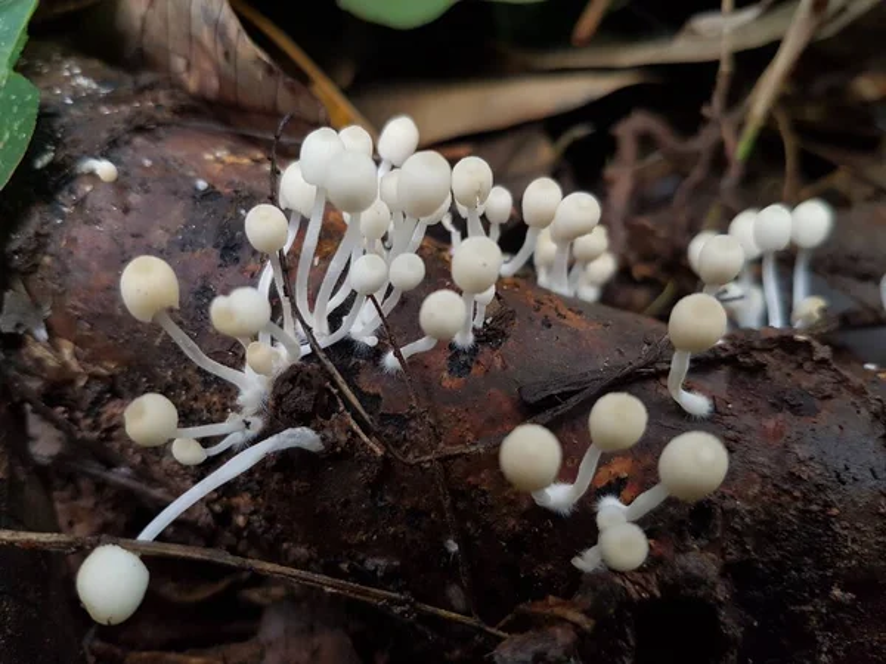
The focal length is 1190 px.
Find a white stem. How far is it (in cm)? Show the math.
Position in the image: (231, 474)
Opposite edges: (136, 537), (307, 428)
Span in the image = √((307 - 136)² + (537 - 428)²) = 203 px
Real span ≈ 2.0 cm
Distance from the camera = focal length × real span / span in the image = 1190 × 2.0 / 203 = 11.7 cm
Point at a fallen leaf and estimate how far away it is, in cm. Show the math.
Position in the image: (489, 98)
Opposite edges: (365, 112), (643, 80)
Span in the image = √((643 - 365)² + (112 - 80)²) = 280 px
Real span ≈ 4.3 cm
Distance from the camera = focal length × real span / span in the image = 1190 × 4.3 / 280 = 18.3 cm
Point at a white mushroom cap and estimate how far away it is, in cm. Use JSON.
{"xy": [111, 583], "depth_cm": 10.6}
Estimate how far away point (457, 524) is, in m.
0.120
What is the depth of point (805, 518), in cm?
11.4
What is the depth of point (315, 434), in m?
0.119
